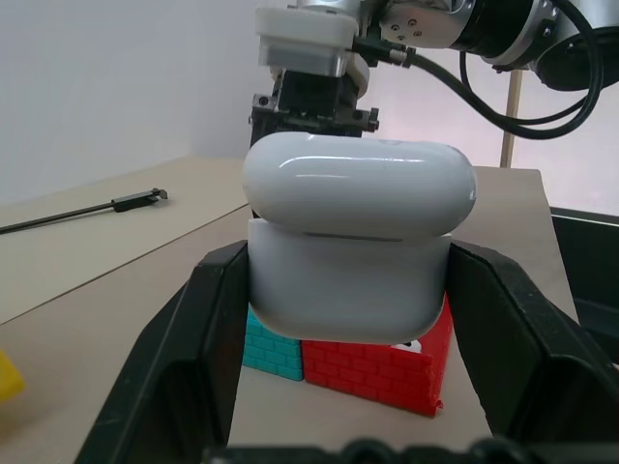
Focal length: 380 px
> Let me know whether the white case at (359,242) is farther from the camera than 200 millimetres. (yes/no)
no
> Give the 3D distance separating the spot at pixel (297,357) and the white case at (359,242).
135 millimetres
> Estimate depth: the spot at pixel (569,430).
62 millimetres
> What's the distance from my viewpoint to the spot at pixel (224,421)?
71 millimetres
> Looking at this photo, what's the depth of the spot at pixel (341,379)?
197 millimetres
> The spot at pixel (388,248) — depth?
89 millimetres
